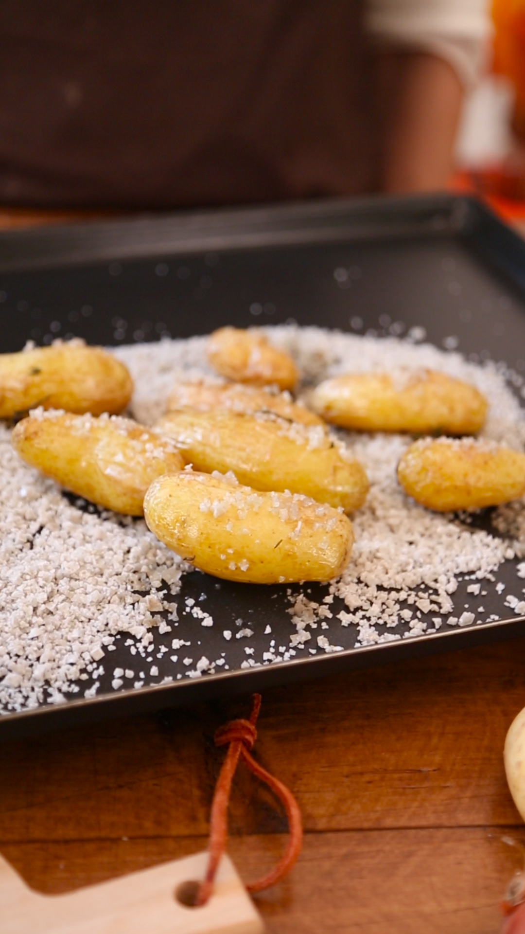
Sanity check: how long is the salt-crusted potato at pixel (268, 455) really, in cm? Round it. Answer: around 8 cm
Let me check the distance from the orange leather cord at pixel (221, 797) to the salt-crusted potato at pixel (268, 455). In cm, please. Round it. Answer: around 13 cm
